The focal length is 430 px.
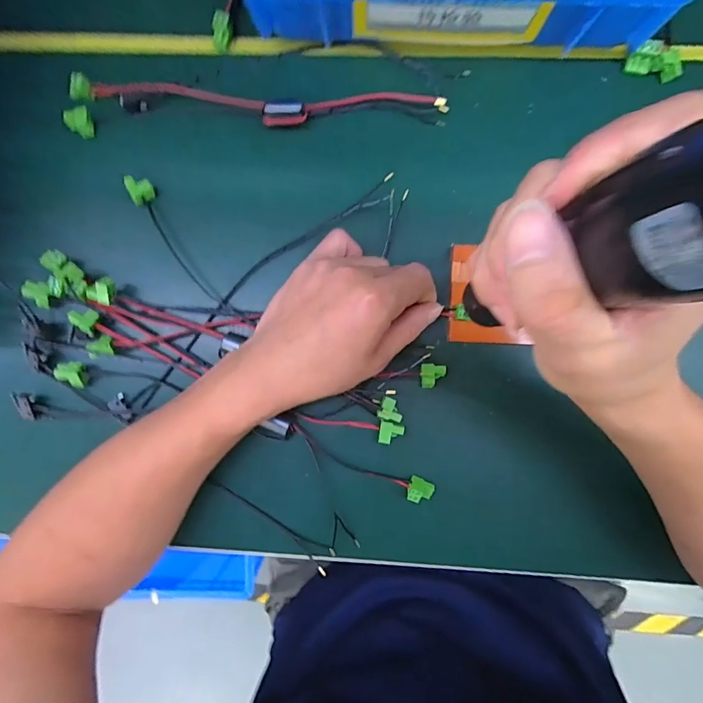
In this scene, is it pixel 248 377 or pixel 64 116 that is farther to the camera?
pixel 64 116

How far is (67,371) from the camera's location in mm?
326

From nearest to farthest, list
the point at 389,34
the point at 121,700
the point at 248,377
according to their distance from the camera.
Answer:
1. the point at 248,377
2. the point at 389,34
3. the point at 121,700

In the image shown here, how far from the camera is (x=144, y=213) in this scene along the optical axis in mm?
343

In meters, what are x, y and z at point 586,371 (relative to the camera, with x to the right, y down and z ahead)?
(0.086, 0.007, 0.158)

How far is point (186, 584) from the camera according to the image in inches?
35.83

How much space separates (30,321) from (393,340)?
0.917 ft

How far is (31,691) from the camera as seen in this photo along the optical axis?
0.786ft

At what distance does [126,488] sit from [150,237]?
0.632ft

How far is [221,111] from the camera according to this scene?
1.124ft

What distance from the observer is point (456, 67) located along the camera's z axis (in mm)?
330

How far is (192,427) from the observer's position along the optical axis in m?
0.275

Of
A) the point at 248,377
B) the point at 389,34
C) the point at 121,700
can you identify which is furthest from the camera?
the point at 121,700

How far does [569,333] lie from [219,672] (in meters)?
1.036

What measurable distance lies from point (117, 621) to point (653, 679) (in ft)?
2.896

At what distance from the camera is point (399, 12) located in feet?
0.973

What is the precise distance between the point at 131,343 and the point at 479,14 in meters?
0.346

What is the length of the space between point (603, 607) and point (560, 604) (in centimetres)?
6.3

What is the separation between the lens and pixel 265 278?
0.344 metres

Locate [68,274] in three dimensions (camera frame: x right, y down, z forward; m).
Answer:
(-0.212, -0.058, 0.325)

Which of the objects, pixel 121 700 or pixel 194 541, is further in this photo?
pixel 121 700

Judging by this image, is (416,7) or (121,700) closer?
(416,7)

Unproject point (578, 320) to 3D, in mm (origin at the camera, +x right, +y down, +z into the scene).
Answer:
(71, -10, 137)
